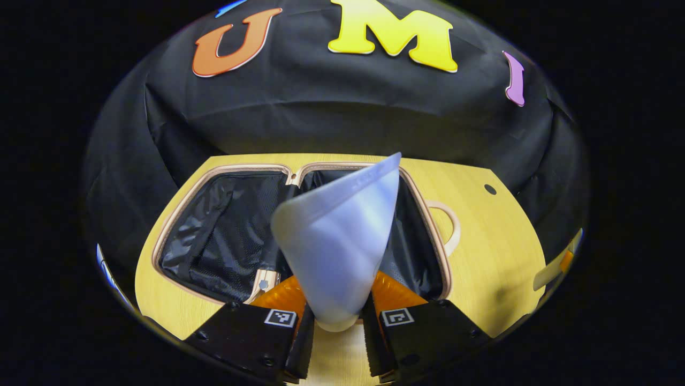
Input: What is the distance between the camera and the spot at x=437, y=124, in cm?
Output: 37.2
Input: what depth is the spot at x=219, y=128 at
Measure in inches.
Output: 14.4
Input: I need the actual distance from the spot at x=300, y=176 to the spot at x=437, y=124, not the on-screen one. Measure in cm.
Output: 38.8
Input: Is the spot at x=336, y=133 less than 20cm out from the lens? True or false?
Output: False
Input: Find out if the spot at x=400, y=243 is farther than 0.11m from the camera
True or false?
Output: True
